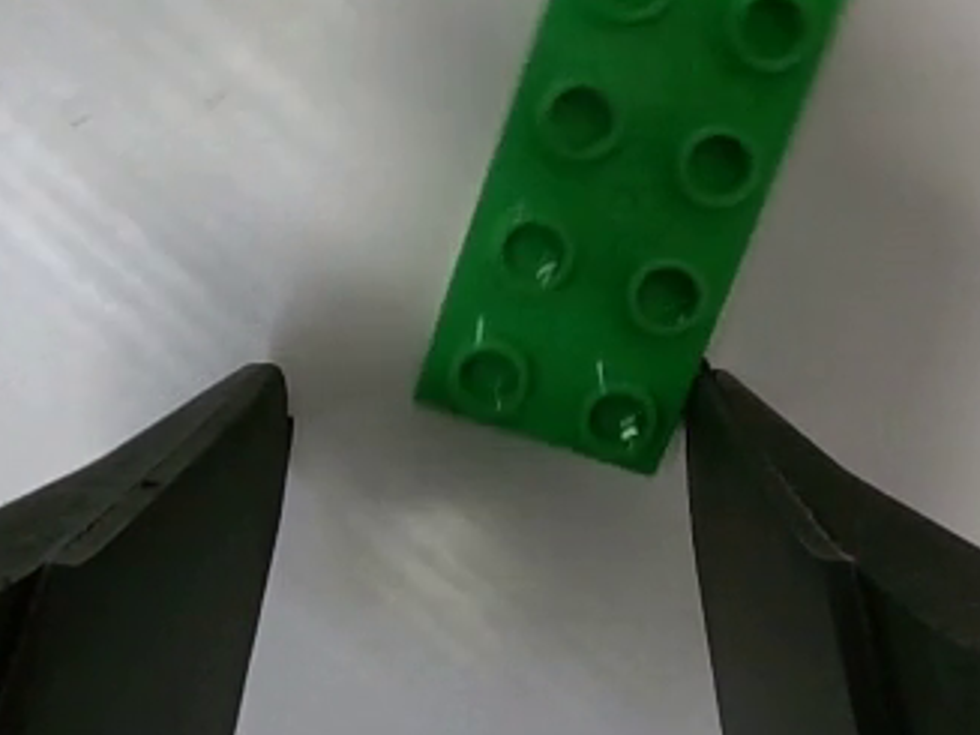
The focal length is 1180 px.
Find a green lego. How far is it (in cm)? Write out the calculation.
Location: (684, 37)
Opposite edges: (501, 143), (749, 231)
Size in pixels = √((749 - 501)² + (231 - 143)²) = 263 px
Physical size ≈ 2.9 cm
Depth = focal length · physical size / size in pixels = 1180 · 2.9 / 263 = 13.0 cm
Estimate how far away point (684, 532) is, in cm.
15.4
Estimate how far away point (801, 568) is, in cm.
8.6
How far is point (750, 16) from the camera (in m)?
0.127
